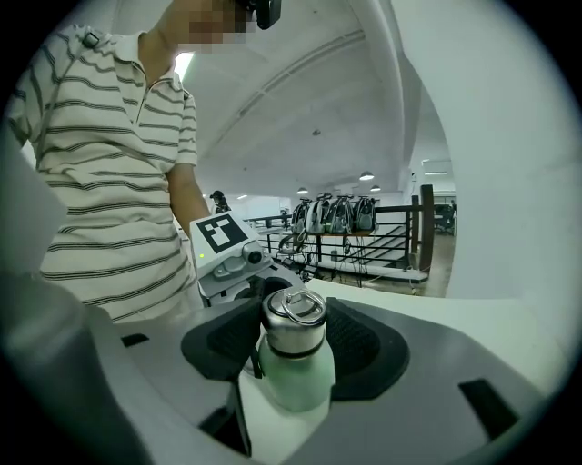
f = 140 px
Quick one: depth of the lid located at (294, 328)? Approx. 8.0 cm.
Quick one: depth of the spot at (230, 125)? Approx. 248.0 cm.
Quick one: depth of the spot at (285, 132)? Approx. 279.5 cm.
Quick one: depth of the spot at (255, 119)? Approx. 241.8 cm.
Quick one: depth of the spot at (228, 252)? Approx. 14.7 cm.
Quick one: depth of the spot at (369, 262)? Approx. 195.3 cm.
